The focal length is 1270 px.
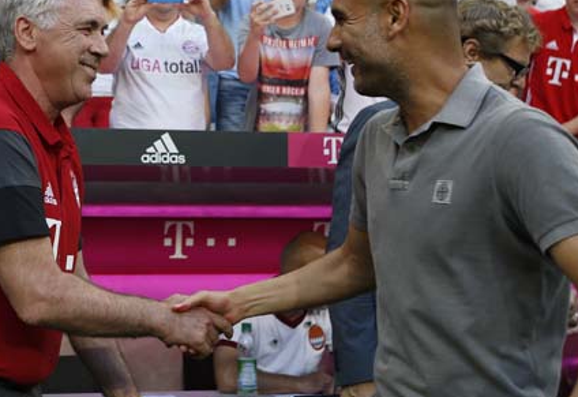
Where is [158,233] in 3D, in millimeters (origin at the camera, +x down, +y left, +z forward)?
(199, 730, 7096)

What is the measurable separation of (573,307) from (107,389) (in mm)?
3440

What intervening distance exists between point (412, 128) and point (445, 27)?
227 mm

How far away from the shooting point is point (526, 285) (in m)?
2.54

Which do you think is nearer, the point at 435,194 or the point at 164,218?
the point at 435,194

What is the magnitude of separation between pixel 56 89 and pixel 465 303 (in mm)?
1307

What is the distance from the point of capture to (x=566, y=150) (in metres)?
2.42

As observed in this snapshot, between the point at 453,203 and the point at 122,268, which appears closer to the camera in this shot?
the point at 453,203

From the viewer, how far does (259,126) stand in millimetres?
7366

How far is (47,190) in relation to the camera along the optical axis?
318 cm

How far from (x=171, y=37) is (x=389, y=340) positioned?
4.76m

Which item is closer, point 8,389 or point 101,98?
point 8,389

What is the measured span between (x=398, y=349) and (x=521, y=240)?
0.38 meters

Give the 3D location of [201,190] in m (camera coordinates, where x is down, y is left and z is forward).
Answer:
(-0.05, 0.50, 7.15)

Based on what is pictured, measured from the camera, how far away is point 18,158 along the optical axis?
2.99m

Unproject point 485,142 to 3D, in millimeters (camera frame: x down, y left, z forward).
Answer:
(-111, -390, 2535)

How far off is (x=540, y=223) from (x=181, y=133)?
3.85m

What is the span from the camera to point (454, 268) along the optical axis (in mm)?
2560

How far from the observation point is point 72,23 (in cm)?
329

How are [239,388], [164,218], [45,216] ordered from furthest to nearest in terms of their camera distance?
[164,218] > [239,388] > [45,216]

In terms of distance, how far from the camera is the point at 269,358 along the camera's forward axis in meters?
6.28

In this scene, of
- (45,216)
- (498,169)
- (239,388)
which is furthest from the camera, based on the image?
(239,388)

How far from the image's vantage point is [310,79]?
7453 millimetres
